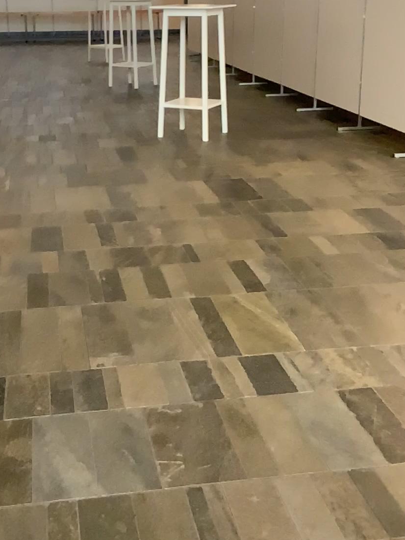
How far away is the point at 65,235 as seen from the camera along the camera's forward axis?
4.38 m

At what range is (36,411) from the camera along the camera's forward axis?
2.66m

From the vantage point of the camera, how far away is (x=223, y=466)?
2.38 metres

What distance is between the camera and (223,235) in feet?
14.5

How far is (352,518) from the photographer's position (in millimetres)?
2167

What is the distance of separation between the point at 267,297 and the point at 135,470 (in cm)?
140

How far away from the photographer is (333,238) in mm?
4355

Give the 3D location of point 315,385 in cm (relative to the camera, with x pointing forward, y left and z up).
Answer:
(284, -40, -41)

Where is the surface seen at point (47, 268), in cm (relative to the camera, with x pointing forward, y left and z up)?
(389, 78, 1)

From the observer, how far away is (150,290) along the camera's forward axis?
3.65 m

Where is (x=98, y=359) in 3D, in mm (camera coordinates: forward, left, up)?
(3006, 397, -344)

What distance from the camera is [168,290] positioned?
3651 millimetres

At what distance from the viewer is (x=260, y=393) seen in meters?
2.78
